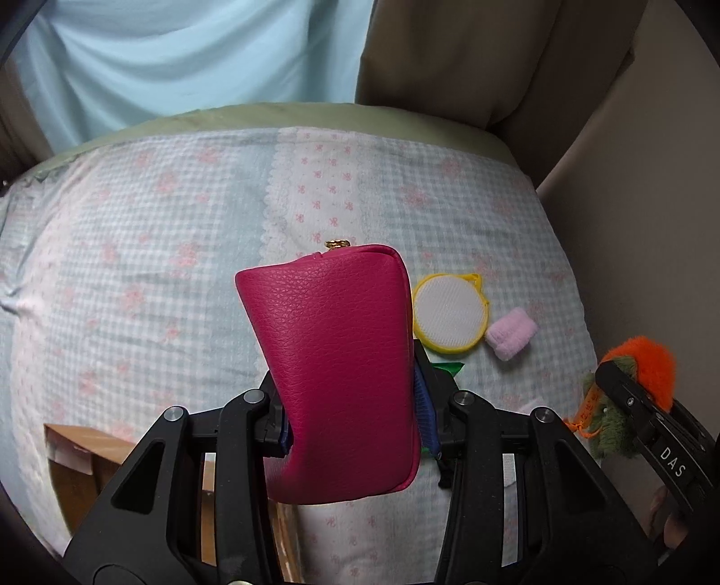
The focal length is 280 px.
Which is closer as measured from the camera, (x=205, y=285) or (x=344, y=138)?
(x=205, y=285)

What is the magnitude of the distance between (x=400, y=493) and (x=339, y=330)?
0.299m

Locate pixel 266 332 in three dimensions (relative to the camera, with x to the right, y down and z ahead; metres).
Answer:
(-0.030, 0.019, 0.085)

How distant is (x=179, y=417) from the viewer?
6.3 cm

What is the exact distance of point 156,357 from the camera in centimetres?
27.5

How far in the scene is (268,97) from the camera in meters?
0.688

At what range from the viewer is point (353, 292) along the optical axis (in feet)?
0.300

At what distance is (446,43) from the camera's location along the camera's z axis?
388 millimetres

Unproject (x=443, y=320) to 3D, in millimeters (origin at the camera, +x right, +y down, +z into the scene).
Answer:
(105, 56, 336)

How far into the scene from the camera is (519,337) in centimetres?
30.7

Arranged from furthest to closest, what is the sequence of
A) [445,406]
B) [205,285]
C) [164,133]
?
1. [164,133]
2. [205,285]
3. [445,406]

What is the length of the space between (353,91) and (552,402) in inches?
34.15

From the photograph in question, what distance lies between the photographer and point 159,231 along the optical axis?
1.128ft

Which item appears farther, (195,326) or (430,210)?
(430,210)

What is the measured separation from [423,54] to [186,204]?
1.741 feet

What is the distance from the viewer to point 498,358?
339 mm

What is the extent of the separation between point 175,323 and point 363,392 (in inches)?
12.71

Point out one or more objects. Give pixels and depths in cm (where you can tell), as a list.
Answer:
- magenta pebbled-leather zip pouch [335,374]: 8.3 cm
- light blue curtain [189,63]
- small pink fluffy band [513,333]
- tan curtain [473,59]: 40.4 cm
